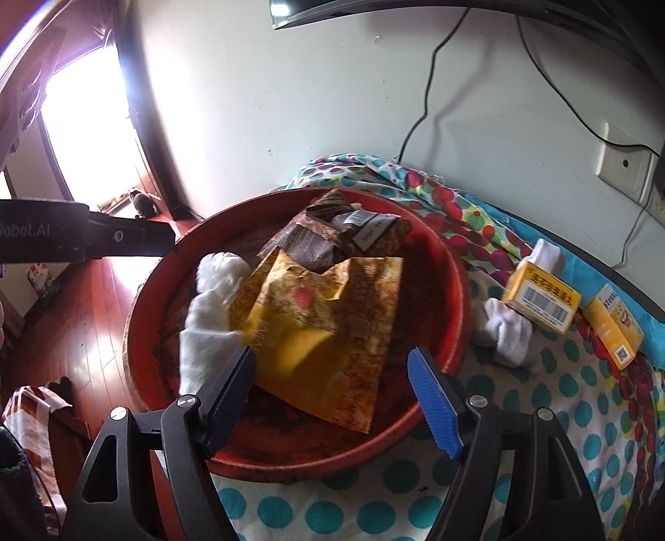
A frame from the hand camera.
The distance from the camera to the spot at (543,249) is 17.9 cm.
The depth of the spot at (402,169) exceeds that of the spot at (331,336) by 19.0 cm.
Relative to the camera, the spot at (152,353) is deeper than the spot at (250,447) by 5.5 cm.
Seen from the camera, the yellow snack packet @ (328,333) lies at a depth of 16.6 cm.
